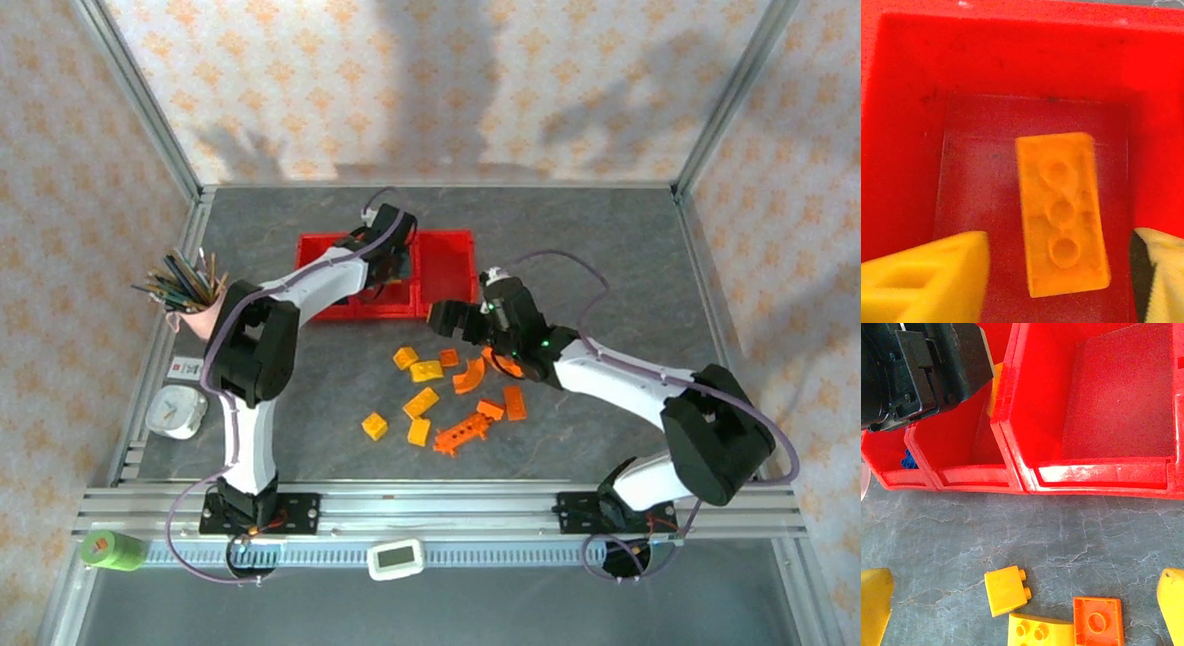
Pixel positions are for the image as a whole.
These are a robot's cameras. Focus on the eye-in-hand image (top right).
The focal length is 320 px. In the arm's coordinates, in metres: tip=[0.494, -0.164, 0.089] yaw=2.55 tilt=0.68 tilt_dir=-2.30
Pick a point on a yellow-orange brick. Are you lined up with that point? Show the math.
Yellow-orange brick: at (1063, 213)
Spot straight below the gripper: (1050, 237)
Error right in the picture ~ 0.004 m
Error up in the picture ~ 0.008 m
Picture right, in the arm's axes = (cos(yaw), sin(yaw)) = (cos(2.55), sin(2.55)) = (-0.830, 0.558)
Picture up, in the arm's axes = (-sin(yaw), cos(yaw)) = (-0.558, -0.830)
Move = error right * picture right + error up * picture up = 0.004 * (-0.830, 0.558) + 0.008 * (-0.558, -0.830) = (-0.008, -0.004) m
New position = tip + move = (0.494, -0.164) + (-0.008, -0.004) = (0.486, -0.168) m
Distance to move = sqrt((-0.008)**2 + (-0.004)**2) = 0.009 m
Lined up (within 0.02 m)? 0.009 < 0.02, so yes
